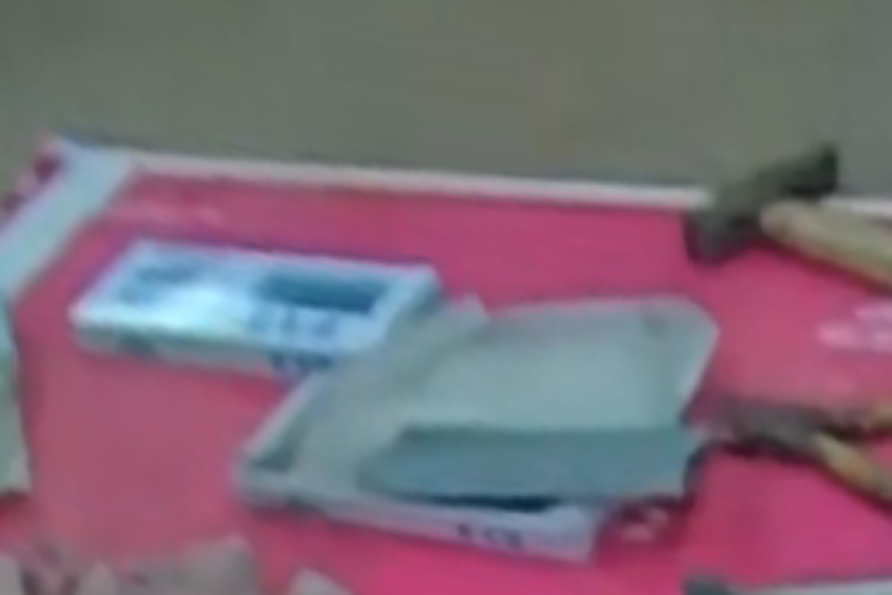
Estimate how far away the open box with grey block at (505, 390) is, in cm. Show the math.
Opposite edges: (236, 486), (716, 325)
Real size ≈ 16.7 cm
Size in the image = √((716 - 236)² + (486 - 325)²) = 506 px
Focal length ≈ 2280 px
Distance from the camera = focal length · real size / size in the image = 2280 · 16.7 / 506 = 75.2 cm
